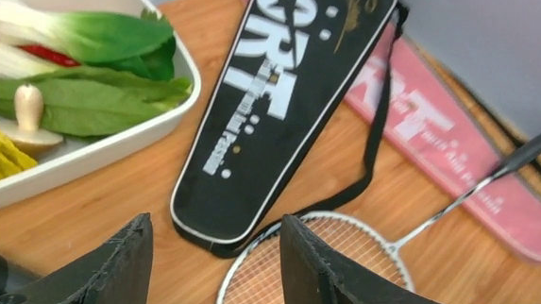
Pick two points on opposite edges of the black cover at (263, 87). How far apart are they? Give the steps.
Actual size: about 17.2 cm
Edges: (224, 65), (325, 123)
Size in pixels = sqrt((325 - 224)^2 + (123 - 65)^2) = 116 px
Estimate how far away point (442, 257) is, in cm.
52.8
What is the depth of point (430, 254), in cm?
52.7
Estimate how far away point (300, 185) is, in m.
0.546
